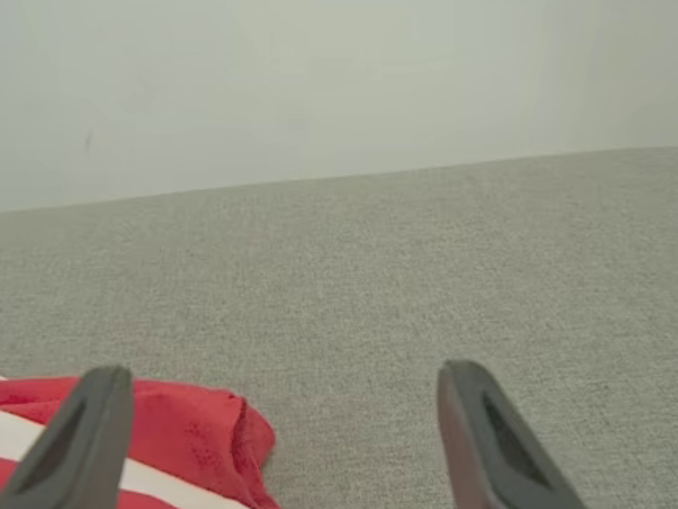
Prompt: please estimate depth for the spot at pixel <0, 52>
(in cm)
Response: 63.3 cm, roughly.

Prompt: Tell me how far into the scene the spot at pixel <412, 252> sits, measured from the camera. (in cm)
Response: Looks like 38.4 cm.

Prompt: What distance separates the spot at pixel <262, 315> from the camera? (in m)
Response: 0.332 m or so.

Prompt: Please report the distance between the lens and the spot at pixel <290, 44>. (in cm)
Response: It's roughly 64.7 cm from the lens.

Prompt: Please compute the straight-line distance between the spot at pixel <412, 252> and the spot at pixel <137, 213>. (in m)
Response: About 0.181 m, straight-line.

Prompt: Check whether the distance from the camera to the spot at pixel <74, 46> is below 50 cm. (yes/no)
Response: No

